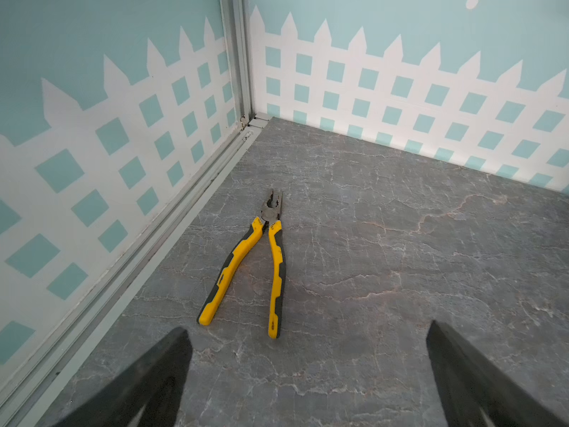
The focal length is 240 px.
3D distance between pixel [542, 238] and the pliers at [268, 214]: 389 millimeters.
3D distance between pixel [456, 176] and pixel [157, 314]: 462 millimeters.
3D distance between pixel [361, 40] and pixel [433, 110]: 168 millimeters.
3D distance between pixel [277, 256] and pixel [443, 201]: 273 millimeters.
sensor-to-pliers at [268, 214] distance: 299 millimeters.
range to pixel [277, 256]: 262 millimeters.
